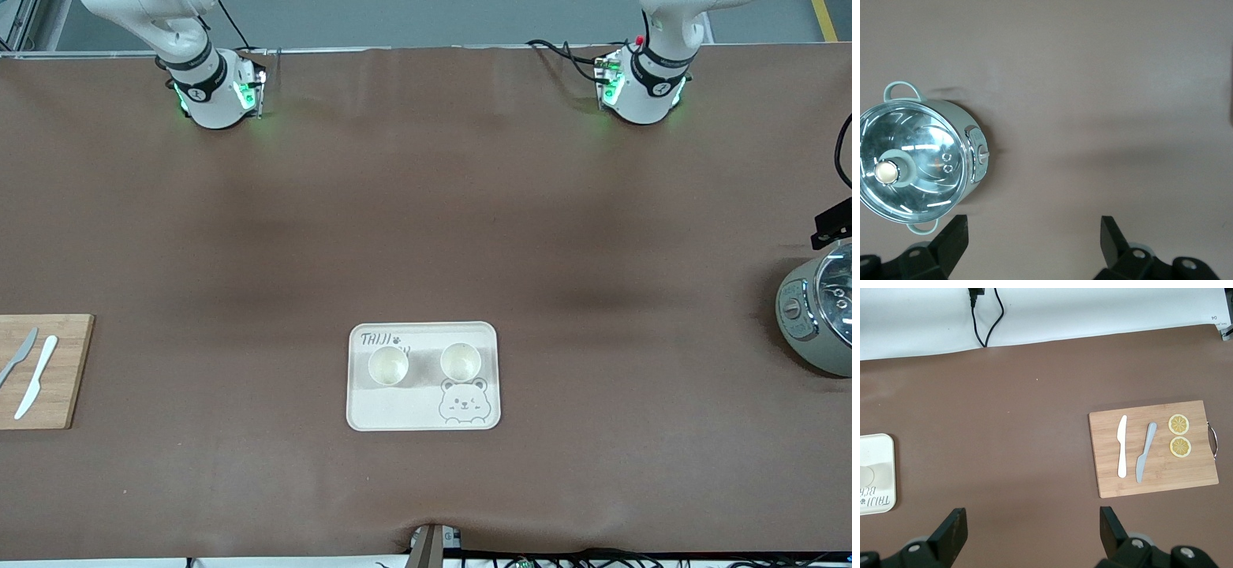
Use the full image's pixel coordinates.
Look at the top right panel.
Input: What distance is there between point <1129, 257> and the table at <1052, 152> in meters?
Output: 0.453m
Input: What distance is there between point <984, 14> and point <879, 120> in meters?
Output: 0.318m
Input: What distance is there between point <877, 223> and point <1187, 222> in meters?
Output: 0.817m
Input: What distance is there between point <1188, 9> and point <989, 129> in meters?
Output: 0.530m
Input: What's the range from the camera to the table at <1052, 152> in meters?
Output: 0.557m
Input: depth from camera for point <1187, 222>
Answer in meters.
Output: 0.576m
